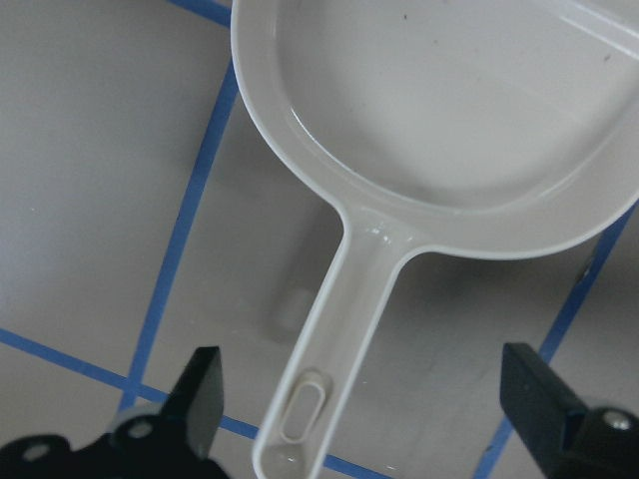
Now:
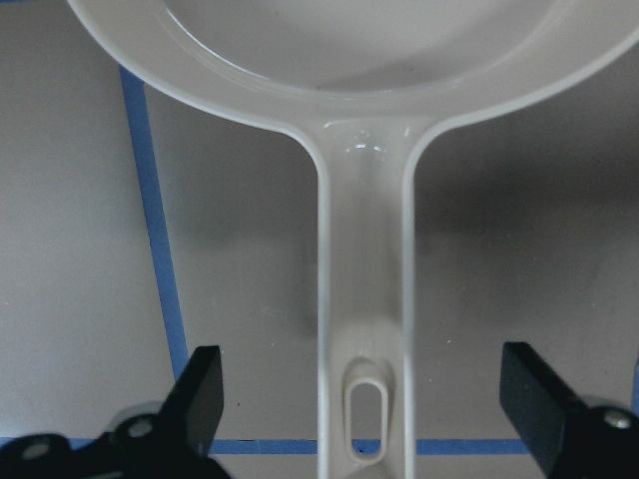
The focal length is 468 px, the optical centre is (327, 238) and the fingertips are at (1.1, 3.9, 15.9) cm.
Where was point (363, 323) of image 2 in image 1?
[327, 346]
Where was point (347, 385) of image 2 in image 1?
[300, 383]
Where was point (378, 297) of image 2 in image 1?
[344, 333]
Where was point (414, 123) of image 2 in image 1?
[417, 235]
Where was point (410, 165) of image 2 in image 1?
[403, 261]
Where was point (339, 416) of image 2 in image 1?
[285, 402]
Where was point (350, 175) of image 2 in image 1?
[362, 247]
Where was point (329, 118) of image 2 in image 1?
[364, 204]
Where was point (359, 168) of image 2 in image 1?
[369, 245]
